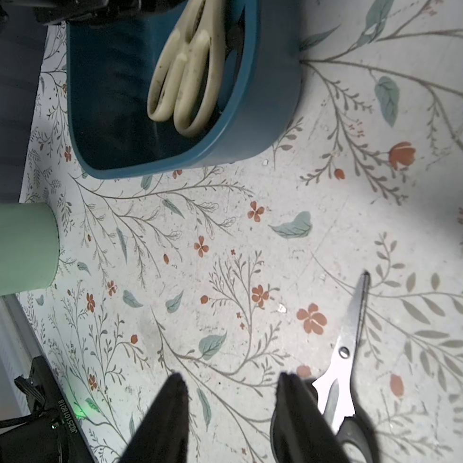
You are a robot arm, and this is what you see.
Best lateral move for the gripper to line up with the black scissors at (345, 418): right.
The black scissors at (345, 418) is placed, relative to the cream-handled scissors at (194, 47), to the right in this shot.
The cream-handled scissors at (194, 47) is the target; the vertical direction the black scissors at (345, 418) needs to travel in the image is up.
